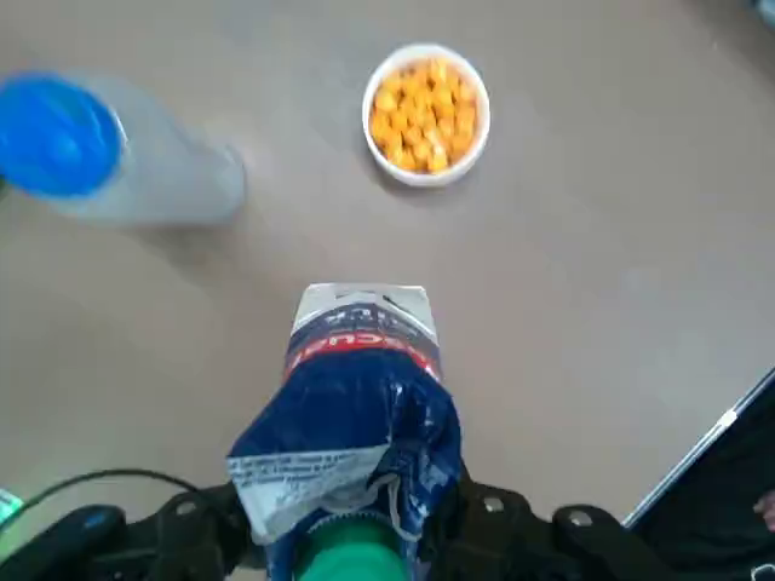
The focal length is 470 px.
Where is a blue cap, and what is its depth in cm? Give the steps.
Position in the image: (61, 139)
Edges: (60, 79), (60, 197)
Apparent size = 197 − 79 = 118 px
Physical size ≈ 6.2 cm
Depth = focal length × physical size ÷ apparent size = 470 × 6.2 ÷ 118 = 24.7 cm
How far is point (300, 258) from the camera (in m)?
0.50
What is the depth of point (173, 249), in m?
0.49
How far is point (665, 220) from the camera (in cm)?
51.7
